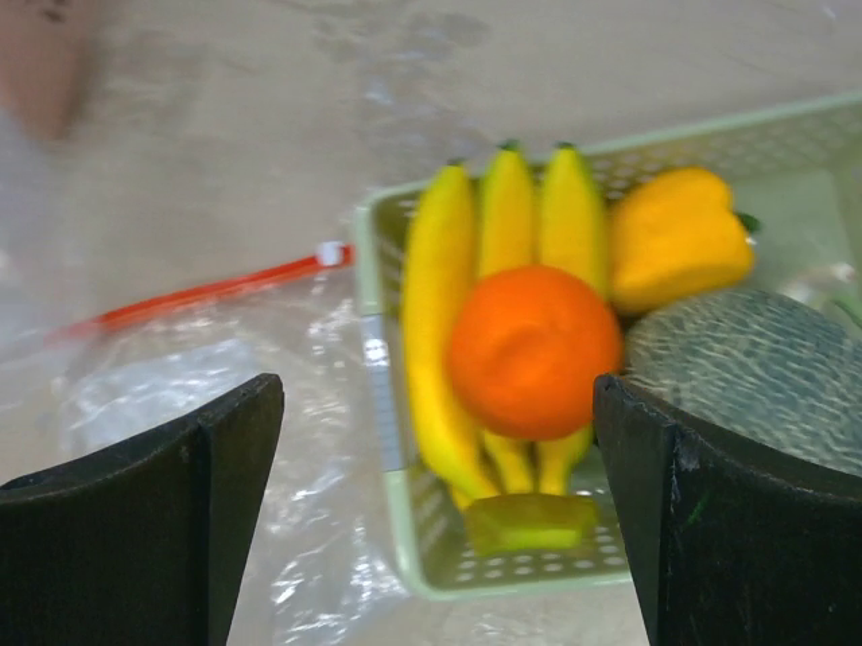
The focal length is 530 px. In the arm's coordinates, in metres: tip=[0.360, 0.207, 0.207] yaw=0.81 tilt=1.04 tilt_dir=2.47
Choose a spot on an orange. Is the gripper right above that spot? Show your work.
Orange: pixel (531, 350)
Going straight down, the gripper lands at: (464, 392)
Gap right in the picture ≈ 0.028 m
Gap up in the picture ≈ 0.016 m
Picture right, in the arm's axes = (cos(yaw), sin(yaw)) = (cos(0.81), sin(0.81)) = (0.689, 0.724)
Picture up, in the arm's axes = (-sin(yaw), cos(yaw)) = (-0.724, 0.689)
Move = gap right · picture right + gap up · picture up = 0.028 · (0.689, 0.724) + 0.016 · (-0.724, 0.689) = (0.008, 0.031) m
Target = tip + move = (0.360, 0.207) + (0.008, 0.031) = (0.368, 0.238) m
Distance to move = √(0.008² + 0.031²) = 0.032 m
Lined up (within 0.02 m)? 0.032 ≥ 0.02, so no
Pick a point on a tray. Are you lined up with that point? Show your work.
Tray: pixel (392, 458)
Going straight down, the gripper lands at: (464, 392)
Gap right in the picture ≈ -0.040 m
Gap up in the picture ≈ -0.031 m
Picture right, in the arm's axes = (cos(yaw), sin(yaw)) = (cos(0.81), sin(0.81)) = (0.689, 0.724)
Picture up, in the arm's axes = (-sin(yaw), cos(yaw)) = (-0.724, 0.689)
Move = gap right · picture right + gap up · picture up = -0.040 · (0.689, 0.724) + (-0.031) · (-0.724, 0.689) = (-0.005, -0.050) m
Target = tip + move = (0.360, 0.207) + (-0.005, -0.050) = (0.355, 0.157) m
Distance to move = √((-0.005)² + (-0.050)²) = 0.050 m
Lined up (within 0.02 m)? 0.050 ≥ 0.02, so no
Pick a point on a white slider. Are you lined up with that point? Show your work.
White slider: pixel (327, 255)
Going straight down, the gripper lands at: (464, 392)
Gap right in the picture ≈ -0.093 m
Gap up in the picture ≈ 0.088 m
Picture right, in the arm's axes = (cos(yaw), sin(yaw)) = (cos(0.81), sin(0.81)) = (0.689, 0.724)
Picture up, in the arm's axes = (-sin(yaw), cos(yaw)) = (-0.724, 0.689)
Move = gap right · picture right + gap up · picture up = -0.093 · (0.689, 0.724) + 0.088 · (-0.724, 0.689) = (-0.128, -0.007) m
Target = tip + move = (0.360, 0.207) + (-0.128, -0.007) = (0.232, 0.200) m
Distance to move = √((-0.128)² + (-0.007)²) = 0.128 m
Lined up (within 0.02 m)? 0.128 ≥ 0.02, so no
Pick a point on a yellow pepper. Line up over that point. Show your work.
Yellow pepper: pixel (672, 240)
Going straight down, the gripper lands at: (464, 392)
Gap right in the picture ≈ 0.102 m
Gap up in the picture ≈ 0.077 m
Picture right, in the arm's axes = (cos(yaw), sin(yaw)) = (cos(0.81), sin(0.81)) = (0.689, 0.724)
Picture up, in the arm's axes = (-sin(yaw), cos(yaw)) = (-0.724, 0.689)
Move = gap right · picture right + gap up · picture up = 0.102 · (0.689, 0.724) + 0.077 · (-0.724, 0.689) = (0.015, 0.127) m
Target = tip + move = (0.360, 0.207) + (0.015, 0.127) = (0.375, 0.334) m
Distance to move = √(0.015² + 0.127²) = 0.128 m
Lined up before the move (within 0.02 m)? 0.128 ≥ 0.02, so no
